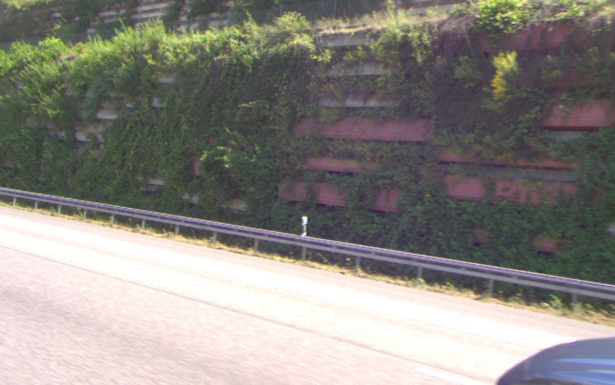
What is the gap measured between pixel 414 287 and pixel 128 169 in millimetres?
18071

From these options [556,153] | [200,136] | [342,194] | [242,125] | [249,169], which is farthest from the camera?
[200,136]

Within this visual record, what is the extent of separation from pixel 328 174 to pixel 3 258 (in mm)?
11425

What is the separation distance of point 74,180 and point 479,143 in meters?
22.0

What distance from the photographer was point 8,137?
32.8m

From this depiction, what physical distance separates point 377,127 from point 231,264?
26.2 ft

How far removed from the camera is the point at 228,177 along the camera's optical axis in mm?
23083

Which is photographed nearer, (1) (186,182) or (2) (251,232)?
(2) (251,232)

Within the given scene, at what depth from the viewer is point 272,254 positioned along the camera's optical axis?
1824 centimetres

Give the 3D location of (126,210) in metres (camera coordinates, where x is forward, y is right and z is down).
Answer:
(21.39, -6.93, 0.70)

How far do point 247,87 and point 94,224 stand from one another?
26.9ft

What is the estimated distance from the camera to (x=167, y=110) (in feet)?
87.1

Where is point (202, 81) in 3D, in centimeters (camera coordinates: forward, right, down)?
(2522, -470, -486)

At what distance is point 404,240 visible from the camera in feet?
55.6

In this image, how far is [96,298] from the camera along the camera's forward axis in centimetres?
748

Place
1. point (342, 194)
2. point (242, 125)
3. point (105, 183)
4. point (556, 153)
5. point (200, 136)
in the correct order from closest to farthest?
point (556, 153)
point (342, 194)
point (242, 125)
point (200, 136)
point (105, 183)

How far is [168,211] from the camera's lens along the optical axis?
24292 mm

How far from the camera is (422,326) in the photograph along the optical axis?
8.05m

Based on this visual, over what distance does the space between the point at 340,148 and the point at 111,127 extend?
1473cm

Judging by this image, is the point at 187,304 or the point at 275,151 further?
the point at 275,151

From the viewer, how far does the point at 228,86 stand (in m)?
24.3

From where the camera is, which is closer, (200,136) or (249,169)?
(249,169)

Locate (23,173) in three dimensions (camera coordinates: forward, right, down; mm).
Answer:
(32822, -16242, -967)
